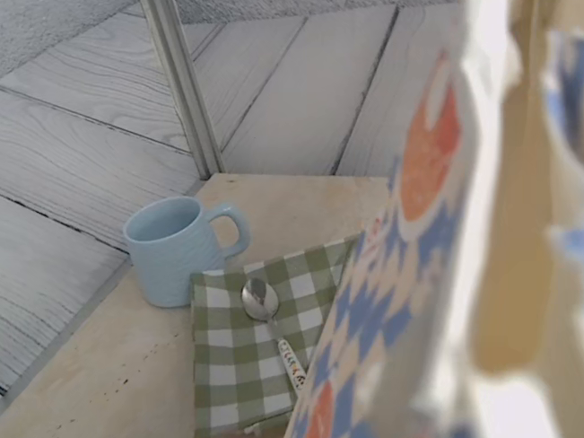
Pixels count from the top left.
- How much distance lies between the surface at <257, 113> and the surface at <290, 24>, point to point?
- The segment joining the surface at <257, 113> and the surface at <290, 24> has a length of 5.5 in.
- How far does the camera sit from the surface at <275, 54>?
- The surface at <275, 54> sits 33.3 in from the camera.
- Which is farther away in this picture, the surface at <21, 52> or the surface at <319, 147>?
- Given the surface at <21, 52> and the surface at <319, 147>, the farther one from the lens is the surface at <319, 147>.
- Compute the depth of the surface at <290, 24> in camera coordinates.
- The depth of the surface at <290, 24> is 32.1 in.
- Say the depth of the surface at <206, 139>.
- The camera is separated from the surface at <206, 139> by 36.9 in.
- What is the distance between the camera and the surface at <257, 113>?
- By my estimate, the surface at <257, 113> is 35.6 in from the camera.
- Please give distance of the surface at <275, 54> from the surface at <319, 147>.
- The surface at <275, 54> and the surface at <319, 147> are 5.5 in apart.
